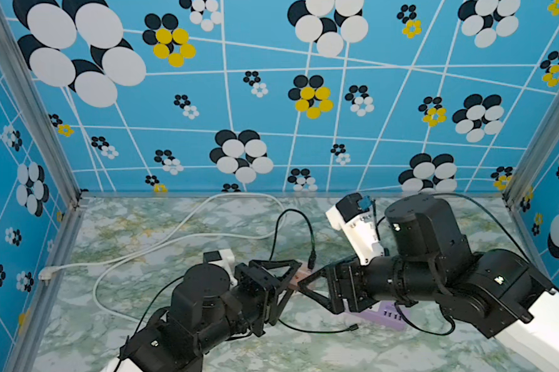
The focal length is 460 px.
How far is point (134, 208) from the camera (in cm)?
120.2
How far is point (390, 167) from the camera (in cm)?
121.6
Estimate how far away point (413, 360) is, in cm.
93.7
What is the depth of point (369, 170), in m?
1.210
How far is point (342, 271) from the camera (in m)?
0.577
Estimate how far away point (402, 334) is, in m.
0.973
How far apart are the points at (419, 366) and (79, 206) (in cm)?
93.3
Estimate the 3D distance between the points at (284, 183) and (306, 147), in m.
0.130
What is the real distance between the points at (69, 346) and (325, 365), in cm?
53.2
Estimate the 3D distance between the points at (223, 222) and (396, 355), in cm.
52.1
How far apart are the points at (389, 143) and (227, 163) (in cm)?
41.5
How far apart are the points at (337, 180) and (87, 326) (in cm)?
71.7
